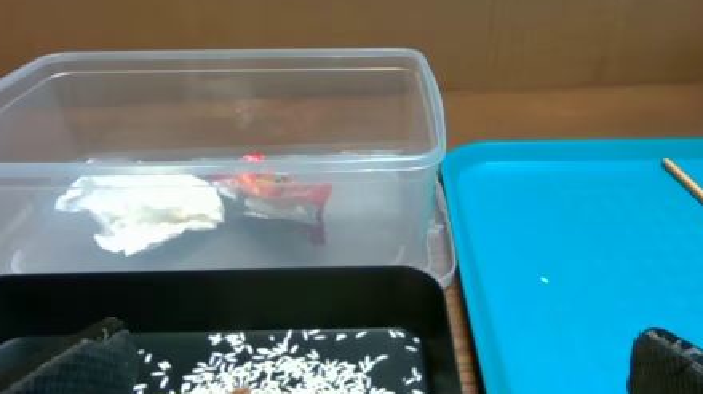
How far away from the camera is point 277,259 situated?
31.6cm

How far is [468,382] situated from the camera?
0.278 meters

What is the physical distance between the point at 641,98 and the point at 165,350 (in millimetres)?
556

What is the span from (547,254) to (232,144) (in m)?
0.287

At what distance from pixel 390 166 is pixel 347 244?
2.43 inches

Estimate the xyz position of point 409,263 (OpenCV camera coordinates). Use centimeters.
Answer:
(3.7, 4.1, 32.4)

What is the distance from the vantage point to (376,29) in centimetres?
57.2

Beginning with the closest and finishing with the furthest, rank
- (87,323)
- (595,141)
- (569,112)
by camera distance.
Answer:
(87,323) < (595,141) < (569,112)

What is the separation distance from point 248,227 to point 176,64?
20.2 centimetres

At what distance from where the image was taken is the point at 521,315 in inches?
12.41

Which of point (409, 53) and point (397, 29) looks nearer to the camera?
point (409, 53)

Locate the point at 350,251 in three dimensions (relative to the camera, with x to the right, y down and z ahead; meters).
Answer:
(0.000, 0.032, 0.314)

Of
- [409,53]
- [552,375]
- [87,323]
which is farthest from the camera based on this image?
[409,53]

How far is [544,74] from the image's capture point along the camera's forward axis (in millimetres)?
603

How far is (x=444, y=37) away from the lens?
57.6cm

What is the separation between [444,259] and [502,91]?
324 millimetres

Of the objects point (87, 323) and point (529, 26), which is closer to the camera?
point (87, 323)

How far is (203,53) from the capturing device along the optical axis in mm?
433

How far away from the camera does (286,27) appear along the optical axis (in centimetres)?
57.2

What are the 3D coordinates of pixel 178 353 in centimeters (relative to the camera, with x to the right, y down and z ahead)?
(-9.6, 8.7, 30.2)

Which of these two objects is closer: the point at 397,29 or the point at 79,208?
the point at 79,208

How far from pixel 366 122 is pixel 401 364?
0.233 m

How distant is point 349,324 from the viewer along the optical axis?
1.020 feet
